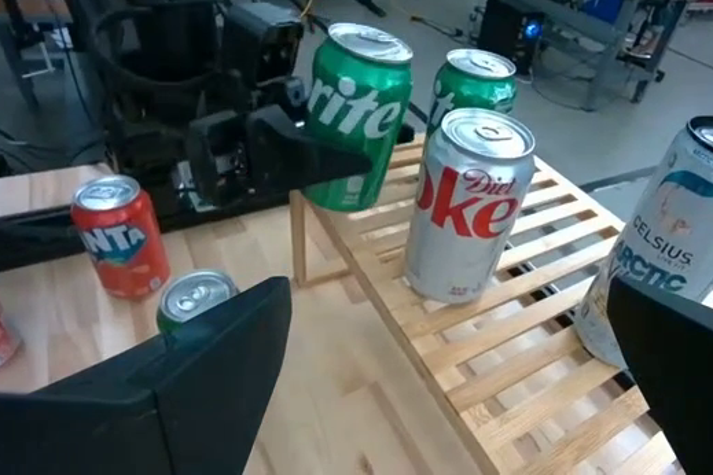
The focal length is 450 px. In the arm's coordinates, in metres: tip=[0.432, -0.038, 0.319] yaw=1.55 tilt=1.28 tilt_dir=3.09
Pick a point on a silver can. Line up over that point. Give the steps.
Silver can: at (478, 168)
Where the gripper would land: below the picture
Gap right in the picture ≈ 0.025 m
Gap up in the picture ≈ 0.132 m
Picture right, in the arm's axes = (cos(yaw), sin(yaw)) = (cos(1.55), sin(1.55)) = (0.021, 1.000)
Picture up, in the arm's axes = (-sin(yaw), cos(yaw)) = (-1.000, 0.021)
Move = gap right * picture right + gap up * picture up = 0.025 * (0.021, 1.000) + 0.132 * (-1.000, 0.021) = (-0.131, 0.028) m
Goal = tip + move = (0.432, -0.038) + (-0.131, 0.028) = (0.301, -0.010) m
Length of the move = sqrt((-0.131)^2 + 0.028^2) = 0.134 m
Already lined up (within 0.02 m)? 0.134 >= 0.02, so no
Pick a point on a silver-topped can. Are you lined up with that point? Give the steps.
Silver-topped can: at (204, 288)
Where the gripper would land: below the picture
Gap right in the picture ≈ -0.161 m
Gap up in the picture ≈ 0.171 m
Picture right, in the arm's axes = (cos(yaw), sin(yaw)) = (cos(1.55), sin(1.55)) = (0.021, 1.000)
Picture up, in the arm's axes = (-sin(yaw), cos(yaw)) = (-1.000, 0.021)
Move = gap right * picture right + gap up * picture up = -0.161 * (0.021, 1.000) + 0.171 * (-1.000, 0.021) = (-0.174, -0.157) m
Goal = tip + move = (0.432, -0.038) + (-0.174, -0.157) = (0.258, -0.195) m
Length of the move = sqrt((-0.174)^2 + (-0.157)^2) = 0.234 m
Lined up (within 0.02 m)? 0.234 >= 0.02, so no
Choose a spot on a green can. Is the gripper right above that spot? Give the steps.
Green can: at (361, 77)
Where the gripper would land: below the picture
Gap right in the picture ≈ -0.043 m
Gap up in the picture ≈ 0.183 m
Picture right, in the arm's axes = (cos(yaw), sin(yaw)) = (cos(1.55), sin(1.55)) = (0.021, 1.000)
Picture up, in the arm's axes = (-sin(yaw), cos(yaw)) = (-1.000, 0.021)
Move = gap right * picture right + gap up * picture up = -0.043 * (0.021, 1.000) + 0.183 * (-1.000, 0.021) = (-0.184, -0.039) m
Goal = tip + move = (0.432, -0.038) + (-0.184, -0.039) = (0.248, -0.077) m
Length of the move = sqrt((-0.184)^2 + (-0.039)^2) = 0.188 m
Lined up (within 0.02 m)? 0.188 >= 0.02, so no
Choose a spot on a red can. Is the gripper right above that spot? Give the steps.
Red can: at (111, 209)
Where the gripper would land: below the picture
Gap right in the picture ≈ -0.275 m
Gap up in the picture ≈ 0.254 m
Picture right, in the arm's axes = (cos(yaw), sin(yaw)) = (cos(1.55), sin(1.55)) = (0.021, 1.000)
Picture up, in the arm's axes = (-sin(yaw), cos(yaw)) = (-1.000, 0.021)
Move = gap right * picture right + gap up * picture up = -0.275 * (0.021, 1.000) + 0.254 * (-1.000, 0.021) = (-0.260, -0.270) m
Goal = tip + move = (0.432, -0.038) + (-0.260, -0.270) = (0.172, -0.308) m
Length of the move = sqrt((-0.260)^2 + (-0.270)^2) = 0.375 m
Lined up (within 0.02 m)? 0.375 >= 0.02, so no
